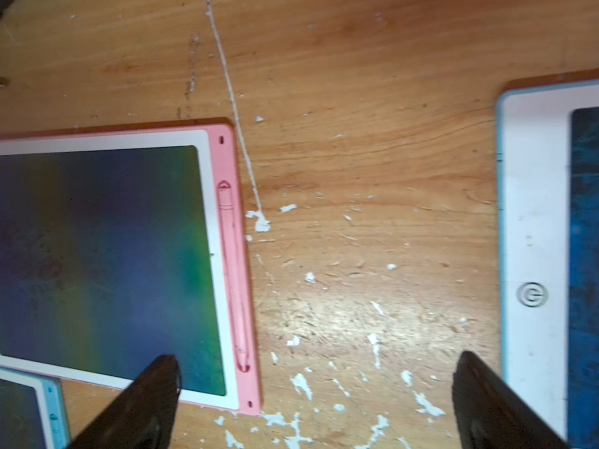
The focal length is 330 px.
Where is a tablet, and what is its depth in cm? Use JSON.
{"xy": [94, 225], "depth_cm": 24.7}
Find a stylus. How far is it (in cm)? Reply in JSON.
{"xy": [226, 202], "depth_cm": 21.3}
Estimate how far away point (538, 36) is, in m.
0.154
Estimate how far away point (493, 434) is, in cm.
7.6
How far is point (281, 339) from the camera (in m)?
0.223
